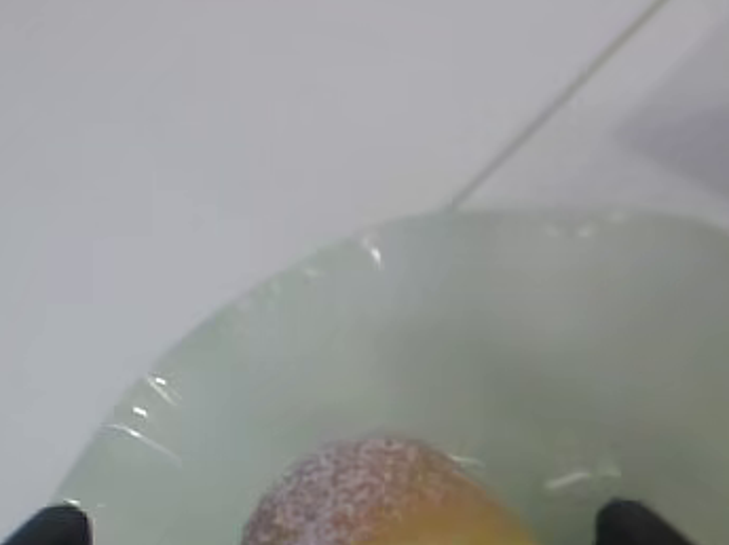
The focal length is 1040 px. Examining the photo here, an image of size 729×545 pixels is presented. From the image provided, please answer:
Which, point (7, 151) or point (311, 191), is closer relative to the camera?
point (311, 191)

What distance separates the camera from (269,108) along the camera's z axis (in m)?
0.391

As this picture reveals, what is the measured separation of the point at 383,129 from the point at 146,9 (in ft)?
0.501

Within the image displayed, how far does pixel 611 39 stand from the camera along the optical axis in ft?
1.144

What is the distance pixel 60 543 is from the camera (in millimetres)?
103

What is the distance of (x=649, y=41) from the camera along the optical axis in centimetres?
34.2

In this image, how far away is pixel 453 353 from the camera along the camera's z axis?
0.267m

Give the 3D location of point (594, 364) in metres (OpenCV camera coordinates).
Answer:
(0.055, 0.022, 0.252)

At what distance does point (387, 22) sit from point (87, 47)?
14.4 cm

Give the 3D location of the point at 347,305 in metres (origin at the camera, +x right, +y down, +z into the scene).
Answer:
(-0.004, 0.008, 0.262)

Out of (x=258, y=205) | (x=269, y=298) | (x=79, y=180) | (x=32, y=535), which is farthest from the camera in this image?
(x=79, y=180)

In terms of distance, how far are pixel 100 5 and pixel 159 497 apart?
0.942 feet

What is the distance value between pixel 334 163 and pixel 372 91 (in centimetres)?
3.3

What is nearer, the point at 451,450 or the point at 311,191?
the point at 451,450

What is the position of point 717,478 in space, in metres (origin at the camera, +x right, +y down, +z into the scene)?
(0.079, 0.047, 0.238)

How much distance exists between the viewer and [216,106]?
0.402 metres

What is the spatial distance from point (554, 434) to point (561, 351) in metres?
0.024

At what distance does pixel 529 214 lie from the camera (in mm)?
246

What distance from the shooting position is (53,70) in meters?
0.456

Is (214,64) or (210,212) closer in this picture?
(210,212)

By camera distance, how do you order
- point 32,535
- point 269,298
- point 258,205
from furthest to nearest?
point 258,205 → point 269,298 → point 32,535

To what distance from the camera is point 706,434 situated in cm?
23.7

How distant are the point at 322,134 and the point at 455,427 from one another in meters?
0.140
